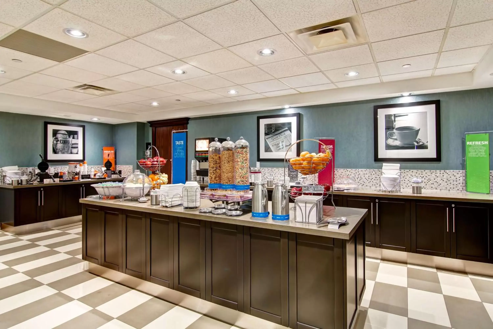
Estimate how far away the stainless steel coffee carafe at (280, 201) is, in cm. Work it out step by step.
Endpoints: (280, 182), (280, 220)
Physical span: about 33.9 cm
Span in pixels = 220 - 182 = 38 px
Focal length: about 280 px
Depth = focal length * physical span / span in pixels = 280 * 33.9 / 38 = 249.8 cm
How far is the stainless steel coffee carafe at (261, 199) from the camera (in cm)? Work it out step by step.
Endpoints: (260, 181), (260, 217)
Physical span: about 33.9 cm
Span in pixels = 217 - 181 = 36 px
Depth = focal length * physical span / span in pixels = 280 * 33.9 / 36 = 263.7 cm
